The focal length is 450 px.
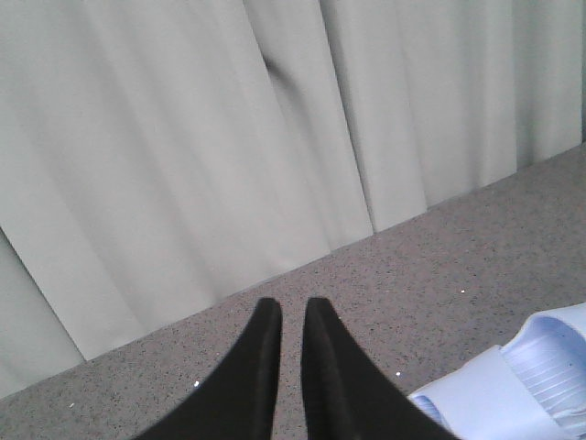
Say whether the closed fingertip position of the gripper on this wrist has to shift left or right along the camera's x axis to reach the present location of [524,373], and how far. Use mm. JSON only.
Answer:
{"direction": "right", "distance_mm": 210}

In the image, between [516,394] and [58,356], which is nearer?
[516,394]

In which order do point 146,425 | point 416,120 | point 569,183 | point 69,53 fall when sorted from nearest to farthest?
point 69,53 < point 146,425 < point 416,120 < point 569,183

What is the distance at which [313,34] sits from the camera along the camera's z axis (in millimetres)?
537

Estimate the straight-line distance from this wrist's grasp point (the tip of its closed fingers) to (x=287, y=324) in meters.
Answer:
0.48

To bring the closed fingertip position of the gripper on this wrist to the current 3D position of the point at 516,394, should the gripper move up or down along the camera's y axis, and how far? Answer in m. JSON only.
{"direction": "down", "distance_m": 0.124}

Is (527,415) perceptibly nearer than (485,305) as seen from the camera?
Yes

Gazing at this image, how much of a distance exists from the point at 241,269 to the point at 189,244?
0.09 meters

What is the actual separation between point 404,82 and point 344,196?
0.17m

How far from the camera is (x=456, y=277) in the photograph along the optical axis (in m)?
0.58

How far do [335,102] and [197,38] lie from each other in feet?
0.61

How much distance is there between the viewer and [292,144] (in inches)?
22.86

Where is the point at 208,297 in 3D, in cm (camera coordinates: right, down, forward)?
(-11.9, 13.3, 63.2)

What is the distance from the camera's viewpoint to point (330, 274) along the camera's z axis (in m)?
0.63

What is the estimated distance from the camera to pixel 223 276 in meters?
0.63

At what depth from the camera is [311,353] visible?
0.306 ft

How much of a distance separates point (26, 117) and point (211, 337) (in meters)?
0.33

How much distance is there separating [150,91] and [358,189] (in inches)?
11.98

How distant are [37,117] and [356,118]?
0.37 metres

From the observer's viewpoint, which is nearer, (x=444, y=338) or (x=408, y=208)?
(x=444, y=338)

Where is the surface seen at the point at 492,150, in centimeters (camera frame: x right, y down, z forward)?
(30.8, -7.9, 70.4)

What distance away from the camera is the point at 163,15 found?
475 millimetres

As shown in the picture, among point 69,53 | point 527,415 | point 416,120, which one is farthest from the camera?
point 416,120

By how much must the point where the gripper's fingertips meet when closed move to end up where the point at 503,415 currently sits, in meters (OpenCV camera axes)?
(0.166, 0.136, 0.244)

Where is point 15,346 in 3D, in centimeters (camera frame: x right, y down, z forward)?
(-33.5, 17.3, 54.9)

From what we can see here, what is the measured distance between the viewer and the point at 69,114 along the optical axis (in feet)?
1.57

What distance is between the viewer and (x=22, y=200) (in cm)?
48.5
